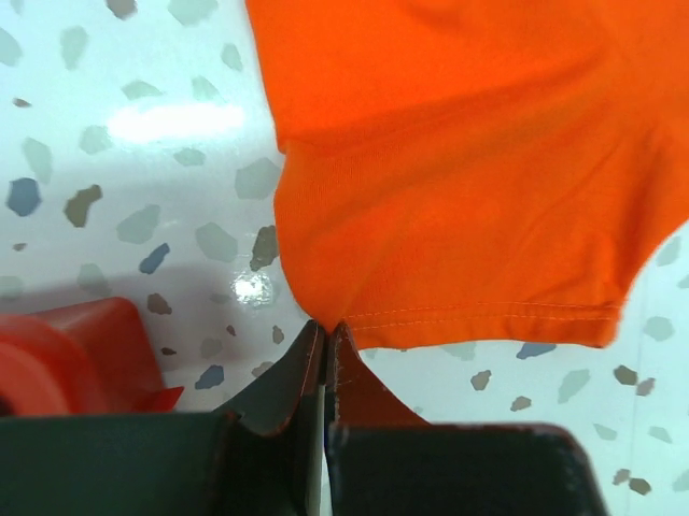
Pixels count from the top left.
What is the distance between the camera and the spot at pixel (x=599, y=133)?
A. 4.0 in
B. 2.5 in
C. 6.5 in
C.
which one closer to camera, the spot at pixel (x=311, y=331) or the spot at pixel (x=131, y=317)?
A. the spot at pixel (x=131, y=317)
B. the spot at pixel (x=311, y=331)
B.
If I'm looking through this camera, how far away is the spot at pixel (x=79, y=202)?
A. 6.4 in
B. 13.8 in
A.
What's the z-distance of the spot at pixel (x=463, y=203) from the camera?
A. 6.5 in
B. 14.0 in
A.
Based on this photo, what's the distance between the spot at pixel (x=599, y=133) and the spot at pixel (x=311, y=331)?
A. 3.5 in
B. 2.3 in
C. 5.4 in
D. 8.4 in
C.
